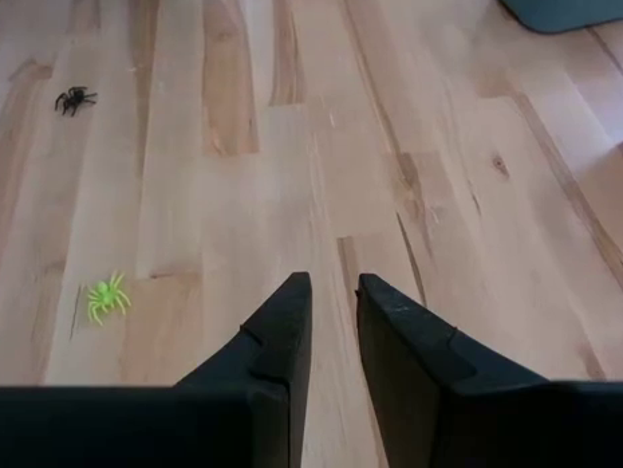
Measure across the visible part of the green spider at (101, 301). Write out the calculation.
Physical size ~ 2.2 cm
Endpoints: (88, 308), (122, 291)
Apparent size = sqrt((122 - 88)**2 + (308 - 291)**2) = 38 px
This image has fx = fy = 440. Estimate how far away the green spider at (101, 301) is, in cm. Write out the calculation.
Depth = focal length * physical size / apparent size = 440 * 2.2 / 38 = 25.5 cm
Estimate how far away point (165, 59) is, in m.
0.39
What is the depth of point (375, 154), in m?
0.32
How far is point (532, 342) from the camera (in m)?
0.25
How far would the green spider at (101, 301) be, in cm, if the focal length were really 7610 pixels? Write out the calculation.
Depth = focal length * physical size / apparent size = 7610 * 2.2 / 38 = 440.6 cm
